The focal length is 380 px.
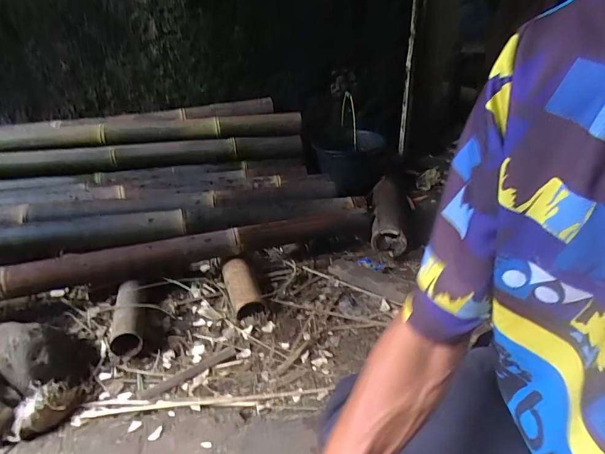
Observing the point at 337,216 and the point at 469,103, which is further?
the point at 469,103

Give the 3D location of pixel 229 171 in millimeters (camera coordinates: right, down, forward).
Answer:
(-251, -192, 1308)

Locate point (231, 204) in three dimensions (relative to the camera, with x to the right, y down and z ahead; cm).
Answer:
(-20.9, -6.6, 110.8)

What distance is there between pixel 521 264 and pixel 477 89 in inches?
80.75

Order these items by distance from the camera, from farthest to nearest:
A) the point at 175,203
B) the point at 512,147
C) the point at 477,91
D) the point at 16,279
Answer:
the point at 477,91
the point at 175,203
the point at 16,279
the point at 512,147

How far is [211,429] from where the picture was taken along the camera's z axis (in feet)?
2.082

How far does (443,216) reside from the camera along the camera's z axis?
28.0cm

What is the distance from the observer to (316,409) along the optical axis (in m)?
0.660

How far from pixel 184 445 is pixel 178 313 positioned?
34.5cm

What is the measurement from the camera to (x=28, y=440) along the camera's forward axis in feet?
2.105

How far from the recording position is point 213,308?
3.001 feet

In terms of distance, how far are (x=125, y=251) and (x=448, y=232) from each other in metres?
0.799

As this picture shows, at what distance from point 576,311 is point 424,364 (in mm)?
124

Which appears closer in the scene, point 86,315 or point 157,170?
point 86,315

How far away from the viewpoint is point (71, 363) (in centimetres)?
76.0

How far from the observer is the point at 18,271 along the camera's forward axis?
0.801 metres

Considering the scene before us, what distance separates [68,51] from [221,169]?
61.4cm

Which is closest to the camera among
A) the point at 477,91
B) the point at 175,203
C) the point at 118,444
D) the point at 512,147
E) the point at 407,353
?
the point at 512,147

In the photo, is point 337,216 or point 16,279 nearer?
point 16,279

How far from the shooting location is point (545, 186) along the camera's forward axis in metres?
0.215

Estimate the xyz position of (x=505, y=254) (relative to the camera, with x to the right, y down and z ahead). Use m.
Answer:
(0.132, 0.018, 0.245)

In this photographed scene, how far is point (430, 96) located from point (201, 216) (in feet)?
4.078

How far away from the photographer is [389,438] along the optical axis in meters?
0.312
